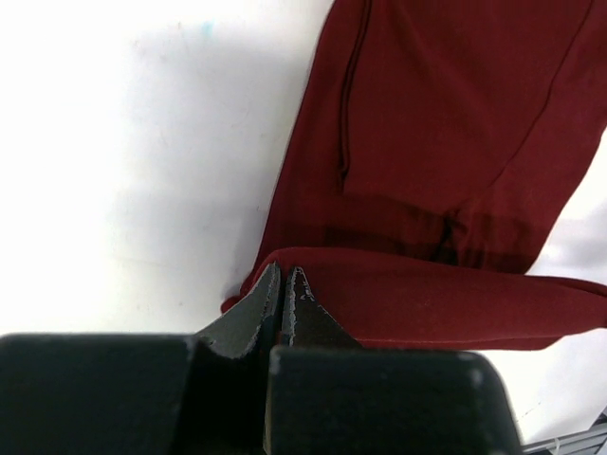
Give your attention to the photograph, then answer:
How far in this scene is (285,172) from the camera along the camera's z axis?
0.198m

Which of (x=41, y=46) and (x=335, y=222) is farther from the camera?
(x=335, y=222)

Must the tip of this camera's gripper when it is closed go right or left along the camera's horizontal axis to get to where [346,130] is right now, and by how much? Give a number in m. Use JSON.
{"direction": "right", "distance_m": 0.029}

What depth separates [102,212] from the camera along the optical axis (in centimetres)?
17.3

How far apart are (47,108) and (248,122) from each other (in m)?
0.083

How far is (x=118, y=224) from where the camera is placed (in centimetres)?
17.7

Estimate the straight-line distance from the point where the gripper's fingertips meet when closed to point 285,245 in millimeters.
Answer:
66

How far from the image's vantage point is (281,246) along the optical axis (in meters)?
0.214

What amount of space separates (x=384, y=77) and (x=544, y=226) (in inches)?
7.95

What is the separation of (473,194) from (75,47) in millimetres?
236

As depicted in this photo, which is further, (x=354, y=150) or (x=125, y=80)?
(x=354, y=150)

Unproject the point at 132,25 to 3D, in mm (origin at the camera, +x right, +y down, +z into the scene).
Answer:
(-68, -82, 147)

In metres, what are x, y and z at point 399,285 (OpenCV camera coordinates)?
(0.048, 0.028, 0.183)

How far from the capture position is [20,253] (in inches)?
6.55

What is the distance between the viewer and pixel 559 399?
0.499 m

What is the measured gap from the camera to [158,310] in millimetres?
206

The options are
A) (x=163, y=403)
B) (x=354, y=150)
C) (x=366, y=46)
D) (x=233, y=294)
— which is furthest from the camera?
(x=233, y=294)

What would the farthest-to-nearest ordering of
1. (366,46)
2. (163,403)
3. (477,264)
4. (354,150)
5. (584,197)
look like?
1. (584,197)
2. (477,264)
3. (354,150)
4. (366,46)
5. (163,403)

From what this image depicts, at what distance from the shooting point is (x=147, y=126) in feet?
0.540

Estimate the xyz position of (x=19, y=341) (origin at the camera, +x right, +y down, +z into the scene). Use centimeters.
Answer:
(-2.6, 1.0, 3.4)

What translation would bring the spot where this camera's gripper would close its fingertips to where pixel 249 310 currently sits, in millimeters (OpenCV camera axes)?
(-8, 3, -54)

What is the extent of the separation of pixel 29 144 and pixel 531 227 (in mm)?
327

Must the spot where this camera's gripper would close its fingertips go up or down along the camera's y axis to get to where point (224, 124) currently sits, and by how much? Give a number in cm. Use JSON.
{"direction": "up", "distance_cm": 6.8}

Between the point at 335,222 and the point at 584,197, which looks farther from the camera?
the point at 584,197

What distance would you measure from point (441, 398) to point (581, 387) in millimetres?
645

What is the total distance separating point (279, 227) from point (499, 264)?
19.4 centimetres

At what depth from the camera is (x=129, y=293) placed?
19.5 centimetres
